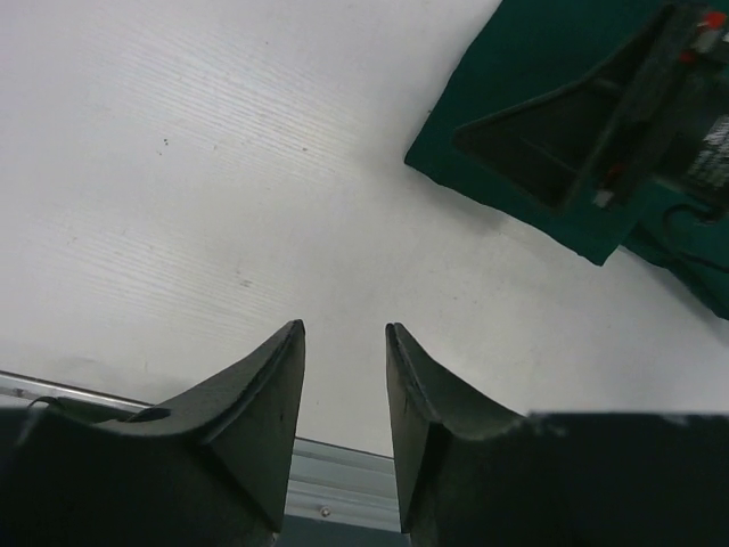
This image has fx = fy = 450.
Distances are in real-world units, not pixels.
Based on this photo, what's the distance between the point at (367, 172) and the point at (682, 318)? -> 43.7 centimetres
What distance is the point at (255, 455) from the camera at? -> 8.4 centimetres
How much distance separates the camera from the point at (425, 19)? -> 38.6 centimetres
Tell me how far into the scene the point at (493, 344) sits, measured from the camera. -> 48.6 centimetres
Quick sanity check: the point at (277, 47) more than 82 centimetres out from the camera? Write 1 for yes and 0 for no. -> 0
From the camera, how far is the point at (367, 172)? -> 40.7 centimetres
what is distance of the point at (682, 318) to the camera -> 54.4 centimetres
Estimate the distance from the camera to the point at (550, 264). -> 47.8 centimetres
